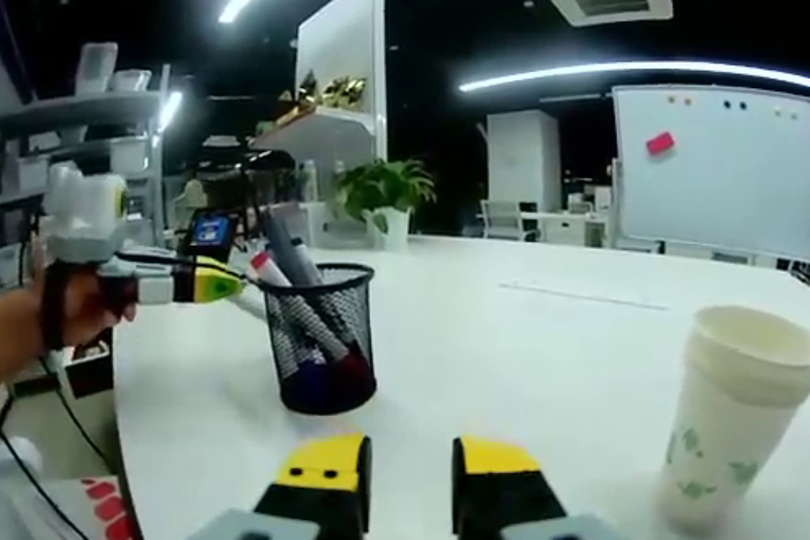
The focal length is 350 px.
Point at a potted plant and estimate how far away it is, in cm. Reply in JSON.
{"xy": [380, 193], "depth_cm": 106.3}
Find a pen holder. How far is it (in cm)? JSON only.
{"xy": [318, 321], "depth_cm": 22.0}
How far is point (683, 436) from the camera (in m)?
0.10
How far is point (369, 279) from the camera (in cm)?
23.8
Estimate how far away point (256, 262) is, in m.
0.22
